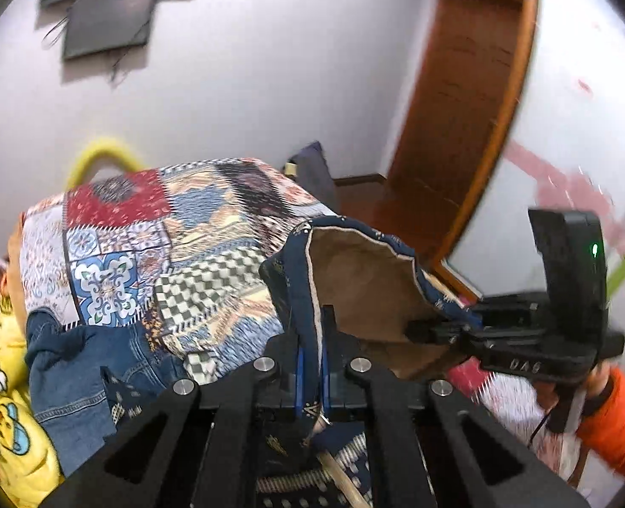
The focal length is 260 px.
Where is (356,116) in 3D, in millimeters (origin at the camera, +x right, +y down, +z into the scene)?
(315, -985, 1664)

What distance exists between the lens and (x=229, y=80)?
3.304 feet

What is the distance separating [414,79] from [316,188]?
4.289 feet

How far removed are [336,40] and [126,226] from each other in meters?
1.505

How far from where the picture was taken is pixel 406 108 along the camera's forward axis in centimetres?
180.0

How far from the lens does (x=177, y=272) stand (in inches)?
14.93

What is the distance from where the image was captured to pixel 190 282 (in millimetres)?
365

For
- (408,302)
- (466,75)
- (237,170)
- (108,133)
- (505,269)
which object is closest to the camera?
(408,302)

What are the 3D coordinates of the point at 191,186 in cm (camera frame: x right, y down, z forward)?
(-27.4, -15.1, 52.9)

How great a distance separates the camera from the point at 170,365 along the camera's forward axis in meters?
0.281

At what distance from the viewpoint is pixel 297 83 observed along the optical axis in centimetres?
123.5

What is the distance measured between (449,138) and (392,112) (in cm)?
54.5

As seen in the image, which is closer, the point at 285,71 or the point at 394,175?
the point at 285,71

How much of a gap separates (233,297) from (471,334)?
31.1 cm

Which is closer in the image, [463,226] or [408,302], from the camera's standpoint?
[408,302]

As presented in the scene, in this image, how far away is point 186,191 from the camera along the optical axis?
1.693ft

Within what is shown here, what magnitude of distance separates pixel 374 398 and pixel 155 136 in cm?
131.5

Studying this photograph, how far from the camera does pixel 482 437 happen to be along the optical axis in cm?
4.6

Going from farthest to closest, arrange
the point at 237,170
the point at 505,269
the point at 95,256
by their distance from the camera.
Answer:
the point at 505,269
the point at 237,170
the point at 95,256

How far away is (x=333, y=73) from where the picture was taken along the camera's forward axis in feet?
4.326

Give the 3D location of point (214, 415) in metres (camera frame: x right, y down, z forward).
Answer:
(-0.029, 0.048, 0.063)

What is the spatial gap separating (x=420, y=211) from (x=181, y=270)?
2001 millimetres

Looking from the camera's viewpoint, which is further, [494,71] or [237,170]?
[494,71]
